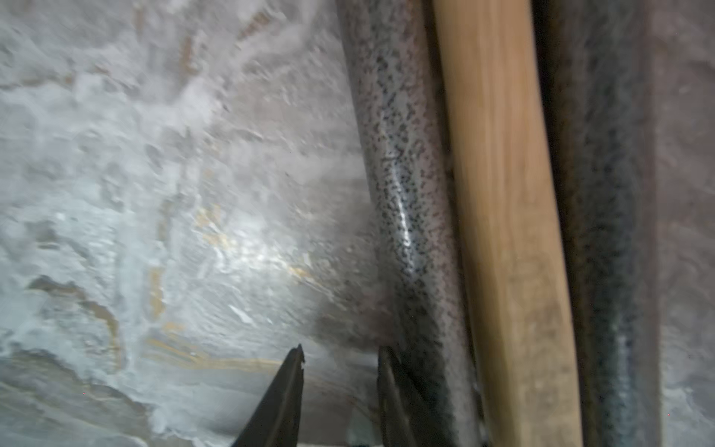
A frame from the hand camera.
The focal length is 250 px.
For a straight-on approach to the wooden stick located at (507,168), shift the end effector 40 mm right and 71 mm up.
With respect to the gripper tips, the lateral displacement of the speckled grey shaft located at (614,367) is 72 mm right.
